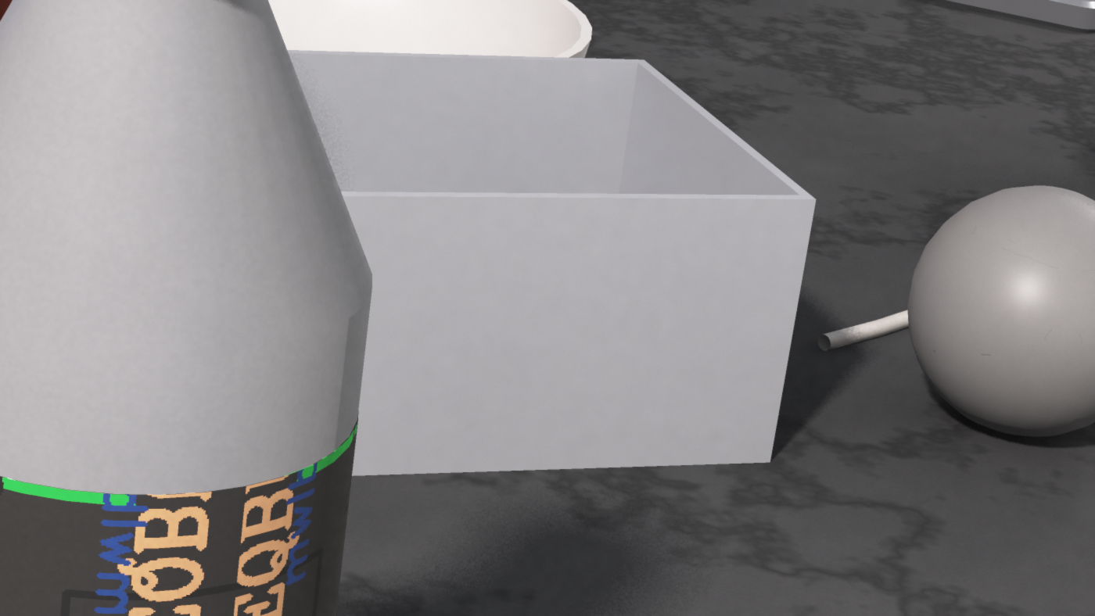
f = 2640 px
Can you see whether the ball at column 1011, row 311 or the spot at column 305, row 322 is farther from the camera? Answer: The ball at column 1011, row 311
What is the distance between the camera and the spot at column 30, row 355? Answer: 28.3 cm
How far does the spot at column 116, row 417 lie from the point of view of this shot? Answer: 28.5 cm
